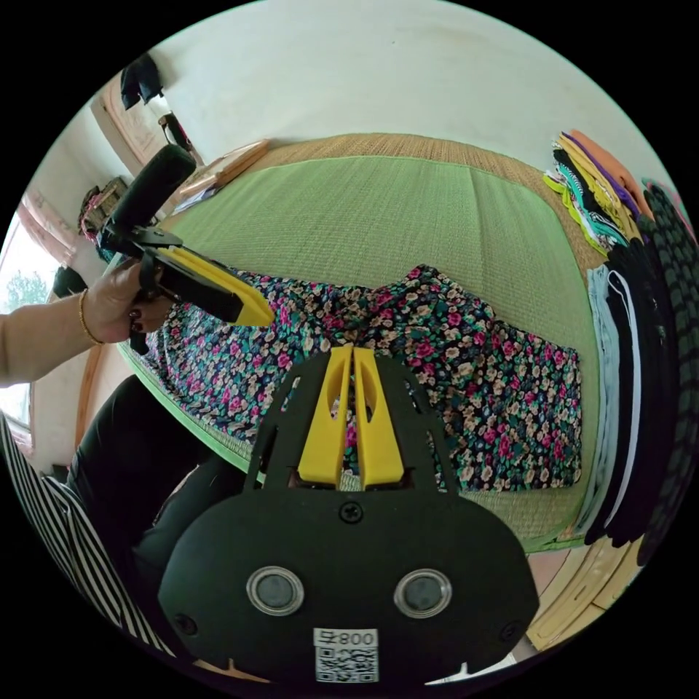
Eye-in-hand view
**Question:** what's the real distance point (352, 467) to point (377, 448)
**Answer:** 14.2cm

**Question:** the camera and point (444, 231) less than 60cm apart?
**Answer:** yep

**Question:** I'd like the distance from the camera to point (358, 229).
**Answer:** 32.8cm

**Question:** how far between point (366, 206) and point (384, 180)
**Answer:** 12.6cm

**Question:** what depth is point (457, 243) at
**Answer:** 28.1cm

